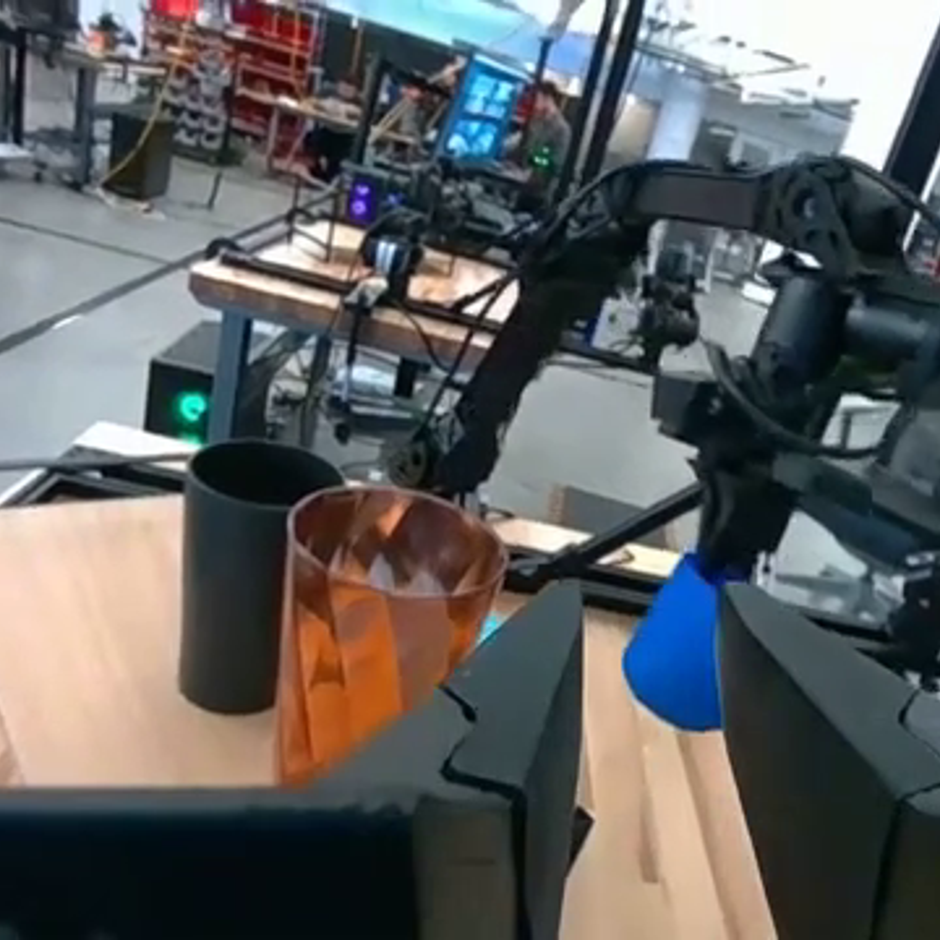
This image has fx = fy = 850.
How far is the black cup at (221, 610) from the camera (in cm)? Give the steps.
Physical size ≈ 14.1 cm
Endpoints: (193, 702), (274, 446)
Apparent size = √((274 − 193)² + (702 − 446)²) = 269 px
Distance = focal length × physical size / apparent size = 850 × 14.1 / 269 = 44.6 cm
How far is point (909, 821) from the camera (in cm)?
5.9
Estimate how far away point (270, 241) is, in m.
2.186
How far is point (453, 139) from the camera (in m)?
3.135
